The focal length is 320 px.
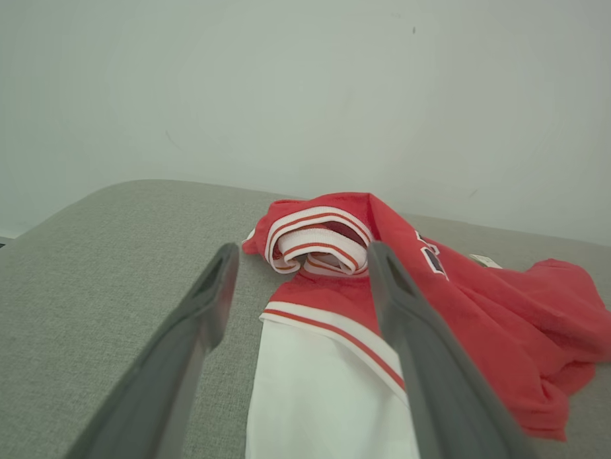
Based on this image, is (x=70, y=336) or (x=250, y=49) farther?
(x=250, y=49)

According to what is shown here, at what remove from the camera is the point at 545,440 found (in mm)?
190

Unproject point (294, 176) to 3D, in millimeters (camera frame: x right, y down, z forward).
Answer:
(-19, -102, 625)

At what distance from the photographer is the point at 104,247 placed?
31.2 cm

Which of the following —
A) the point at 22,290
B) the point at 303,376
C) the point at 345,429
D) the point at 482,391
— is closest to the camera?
the point at 482,391

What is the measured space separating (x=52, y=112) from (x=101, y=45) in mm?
172

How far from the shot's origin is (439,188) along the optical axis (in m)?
0.618

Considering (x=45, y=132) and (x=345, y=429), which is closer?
(x=345, y=429)

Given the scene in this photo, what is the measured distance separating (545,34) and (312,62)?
36.3 centimetres

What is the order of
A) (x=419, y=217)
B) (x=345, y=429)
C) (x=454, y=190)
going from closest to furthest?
(x=345, y=429) → (x=419, y=217) → (x=454, y=190)

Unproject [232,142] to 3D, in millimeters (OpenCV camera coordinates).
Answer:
(-136, -162, 606)

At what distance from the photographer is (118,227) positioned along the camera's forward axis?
349 millimetres

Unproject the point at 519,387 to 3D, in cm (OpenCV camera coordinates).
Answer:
(12.1, 8.9, 17.6)

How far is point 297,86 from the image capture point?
558 millimetres

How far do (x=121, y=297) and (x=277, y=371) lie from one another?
5.62 inches

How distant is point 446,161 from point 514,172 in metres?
0.126

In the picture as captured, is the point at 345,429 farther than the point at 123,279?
No

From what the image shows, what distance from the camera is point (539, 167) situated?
588 millimetres

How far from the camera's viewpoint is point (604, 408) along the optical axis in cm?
21.4

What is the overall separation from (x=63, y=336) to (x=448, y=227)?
0.445 meters

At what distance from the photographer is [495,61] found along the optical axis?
1.712ft

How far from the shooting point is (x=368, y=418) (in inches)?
7.50

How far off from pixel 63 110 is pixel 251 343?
2.111ft
